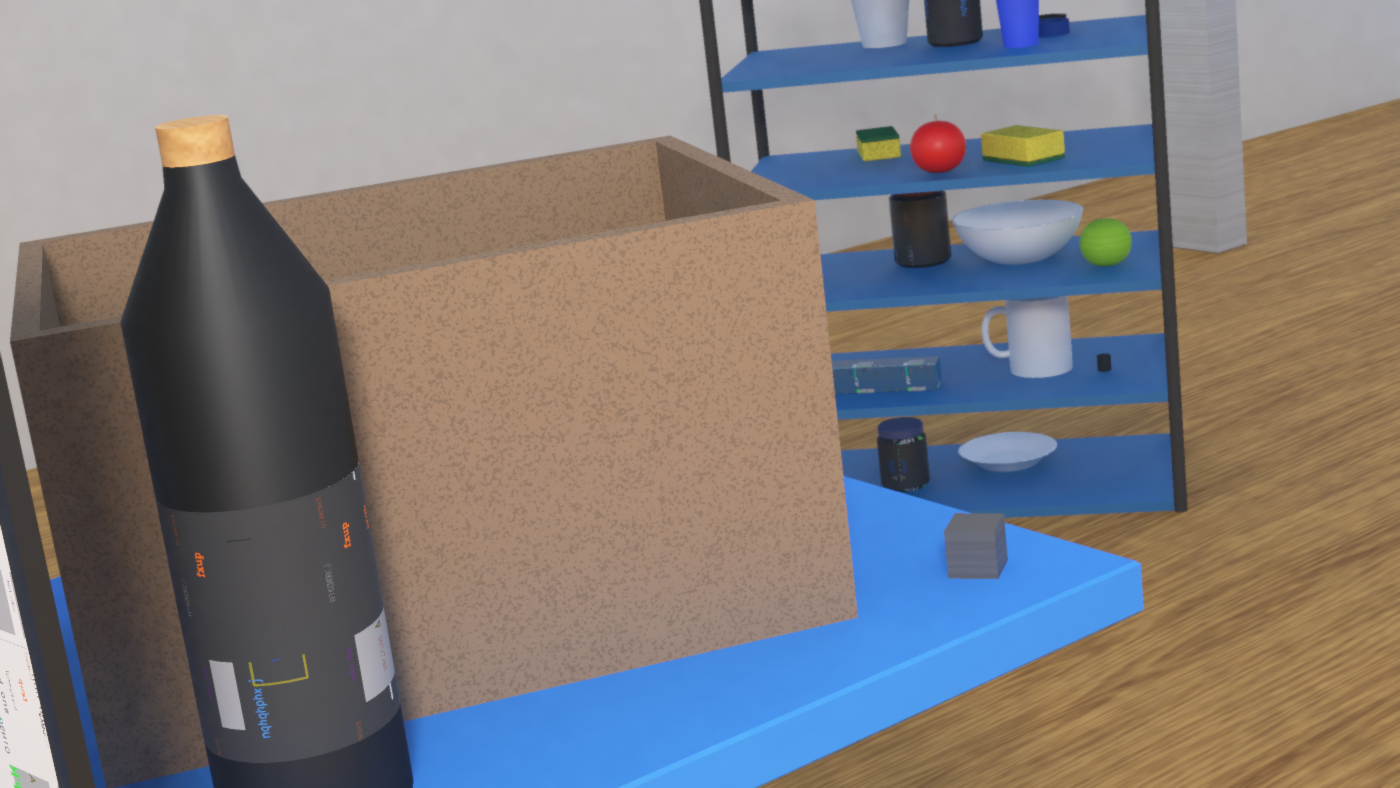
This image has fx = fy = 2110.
* **nearest to cam (the bottle at (x=259, y=485)|the cube at (x=976, y=546)):** the bottle
* **pixel (x=487, y=50) depth (from camera):** 413.3 cm
* **pixel (x=77, y=672) depth:** 114.1 cm
